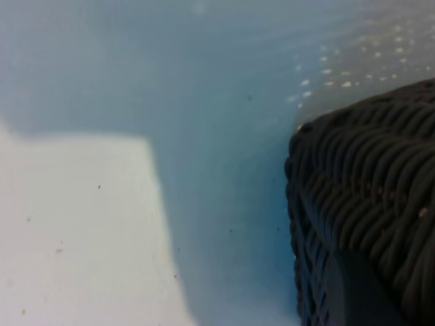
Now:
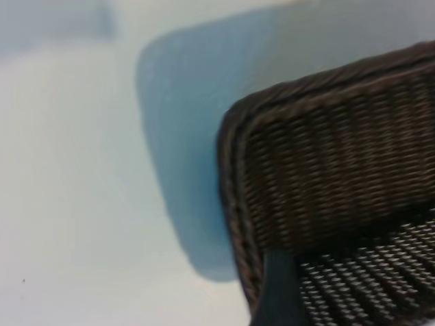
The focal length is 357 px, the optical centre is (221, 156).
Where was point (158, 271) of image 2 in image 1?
out of view
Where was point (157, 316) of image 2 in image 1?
out of view
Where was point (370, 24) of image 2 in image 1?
out of view
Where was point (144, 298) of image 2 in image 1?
out of view
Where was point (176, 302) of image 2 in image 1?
out of view
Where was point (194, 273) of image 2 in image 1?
out of view
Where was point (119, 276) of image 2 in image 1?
out of view
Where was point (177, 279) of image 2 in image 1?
out of view
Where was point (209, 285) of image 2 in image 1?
out of view
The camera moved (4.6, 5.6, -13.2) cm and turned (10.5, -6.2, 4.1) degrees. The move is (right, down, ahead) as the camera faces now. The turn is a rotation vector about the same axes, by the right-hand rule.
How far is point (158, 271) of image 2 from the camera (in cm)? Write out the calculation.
Same point in image 1: out of view, so can't triangulate
Depth ≈ 32.2 cm
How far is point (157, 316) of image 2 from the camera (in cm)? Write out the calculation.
Same point in image 1: out of view, so can't triangulate
Depth ≈ 33.4 cm
